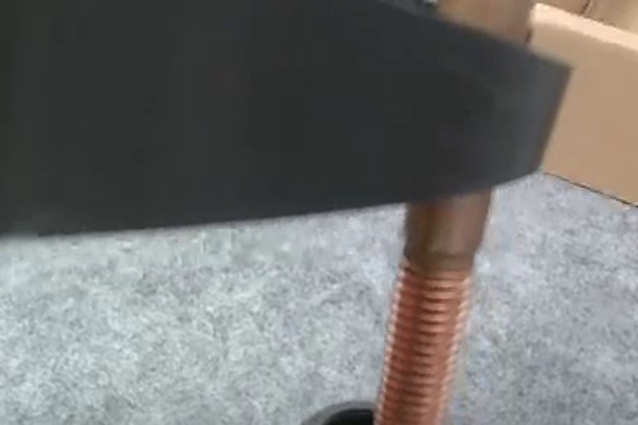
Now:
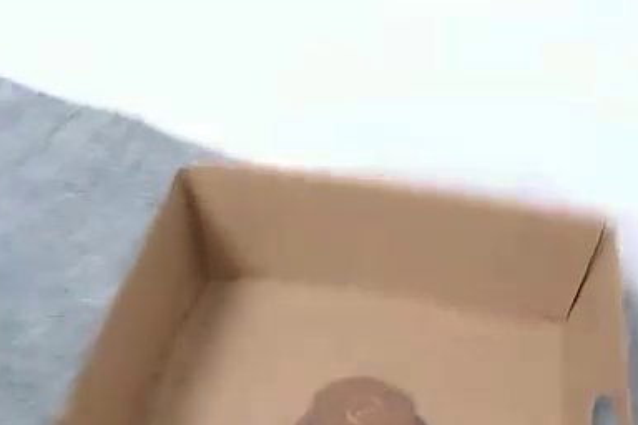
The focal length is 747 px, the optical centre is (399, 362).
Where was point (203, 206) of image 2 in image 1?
out of view
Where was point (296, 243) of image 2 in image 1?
out of view
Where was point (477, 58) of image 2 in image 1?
out of view
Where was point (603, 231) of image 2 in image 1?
out of view
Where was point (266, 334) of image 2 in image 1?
out of view
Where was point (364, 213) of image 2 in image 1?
out of view
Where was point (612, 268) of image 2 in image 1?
out of view
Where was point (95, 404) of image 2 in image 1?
out of view
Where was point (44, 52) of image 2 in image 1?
out of view
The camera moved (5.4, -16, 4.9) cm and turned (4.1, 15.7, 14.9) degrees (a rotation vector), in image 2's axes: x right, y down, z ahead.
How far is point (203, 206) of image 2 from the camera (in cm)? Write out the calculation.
Same point in image 1: out of view, so can't triangulate
Depth ≈ 33.9 cm
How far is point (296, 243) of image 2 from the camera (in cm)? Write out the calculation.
Same point in image 1: out of view, so can't triangulate
Depth ≈ 35.8 cm
